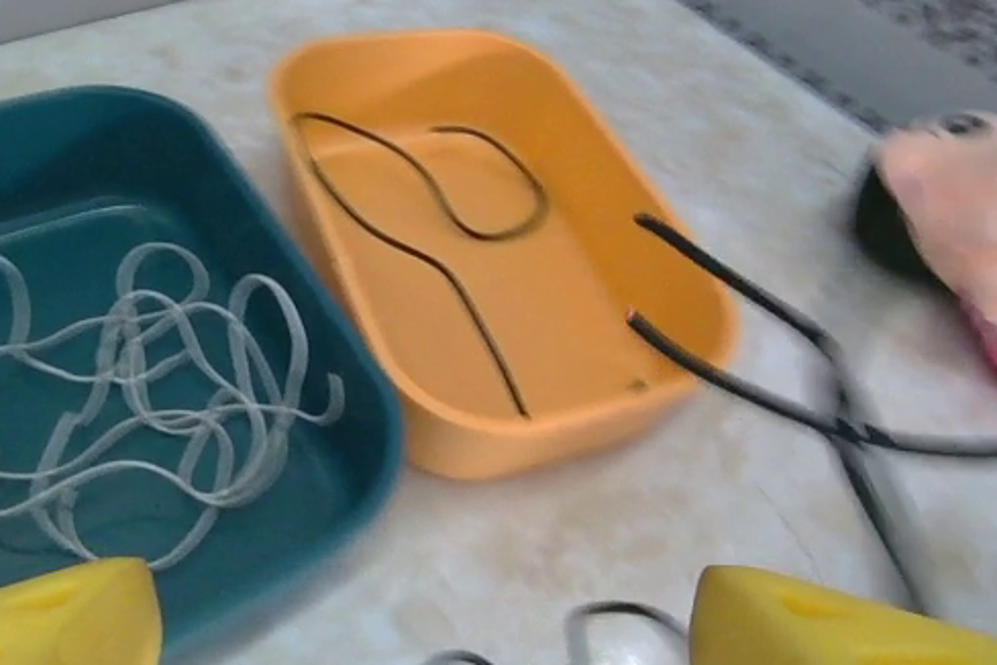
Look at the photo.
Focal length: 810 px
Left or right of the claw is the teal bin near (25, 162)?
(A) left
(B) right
A
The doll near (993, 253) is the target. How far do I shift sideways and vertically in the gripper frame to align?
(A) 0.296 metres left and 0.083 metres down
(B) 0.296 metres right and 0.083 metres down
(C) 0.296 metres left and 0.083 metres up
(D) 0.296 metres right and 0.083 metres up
B
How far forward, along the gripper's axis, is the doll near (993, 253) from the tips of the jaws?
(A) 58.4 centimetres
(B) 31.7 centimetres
B
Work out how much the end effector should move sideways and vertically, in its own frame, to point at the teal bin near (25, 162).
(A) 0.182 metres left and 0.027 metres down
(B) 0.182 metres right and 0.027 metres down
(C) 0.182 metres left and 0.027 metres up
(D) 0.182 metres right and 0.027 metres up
A
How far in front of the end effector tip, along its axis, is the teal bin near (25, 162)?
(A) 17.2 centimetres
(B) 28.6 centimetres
B
